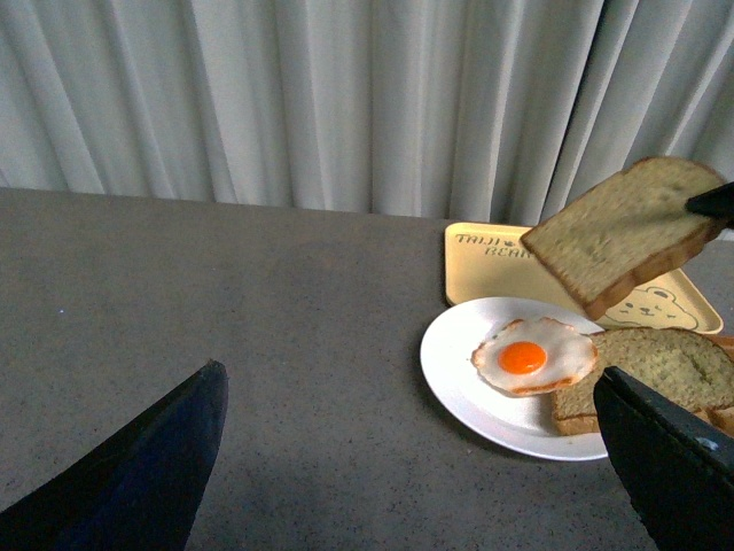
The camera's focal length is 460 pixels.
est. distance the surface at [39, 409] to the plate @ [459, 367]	14.9 inches.
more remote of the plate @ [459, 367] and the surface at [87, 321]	The surface at [87, 321].
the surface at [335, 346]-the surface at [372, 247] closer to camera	The surface at [335, 346].
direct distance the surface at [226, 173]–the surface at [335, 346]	15.6 inches.
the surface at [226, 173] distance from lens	28.6 inches.
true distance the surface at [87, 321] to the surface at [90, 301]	1.8 inches.
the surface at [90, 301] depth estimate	21.3 inches.
